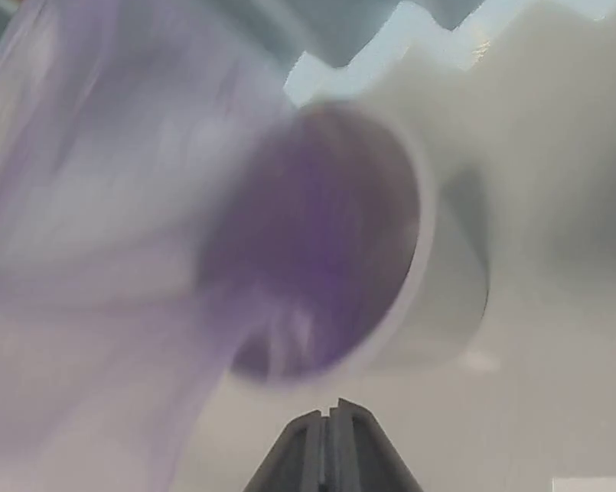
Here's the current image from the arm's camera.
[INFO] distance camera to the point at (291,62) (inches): 27.6
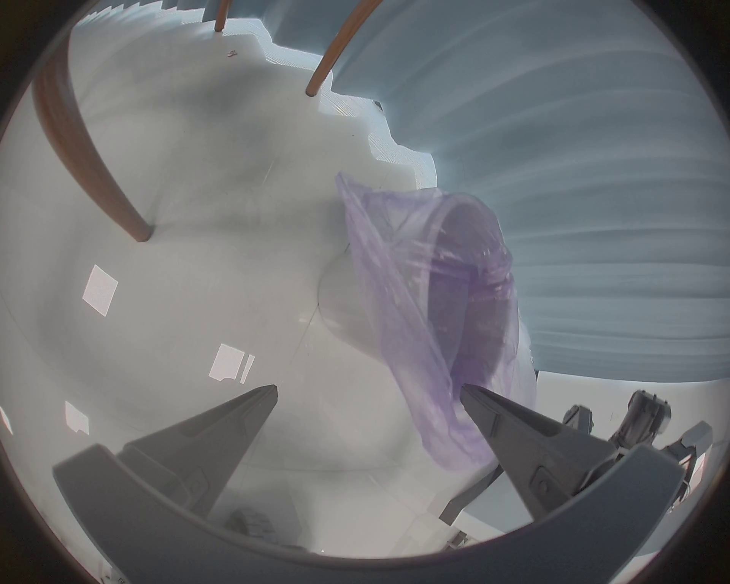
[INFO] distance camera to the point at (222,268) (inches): 10.0
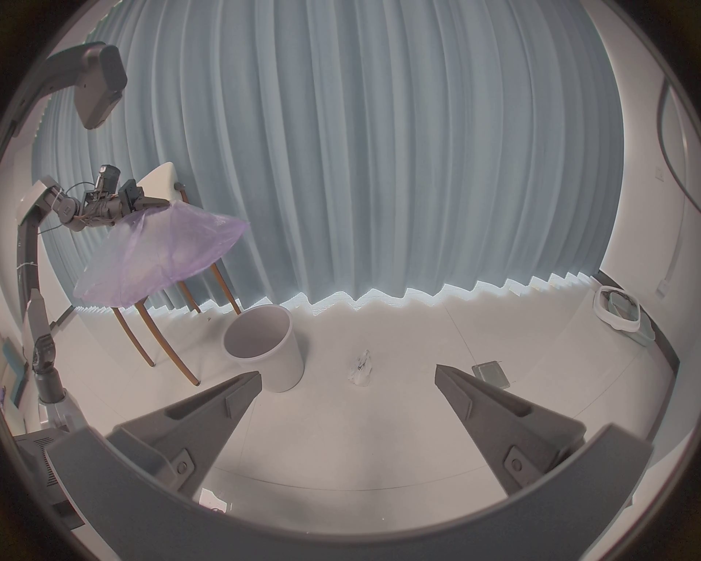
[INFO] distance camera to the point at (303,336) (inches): 30.8
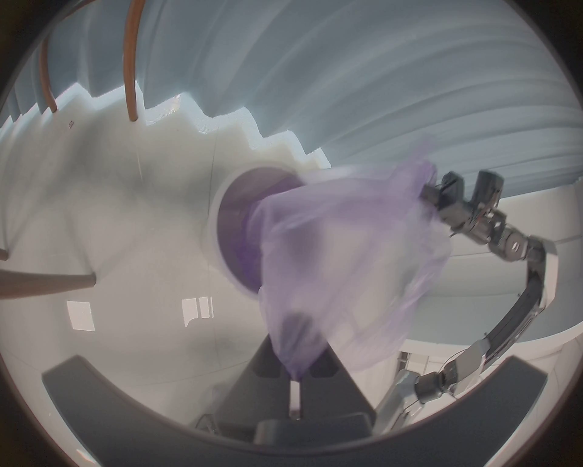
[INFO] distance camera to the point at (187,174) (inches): 14.3
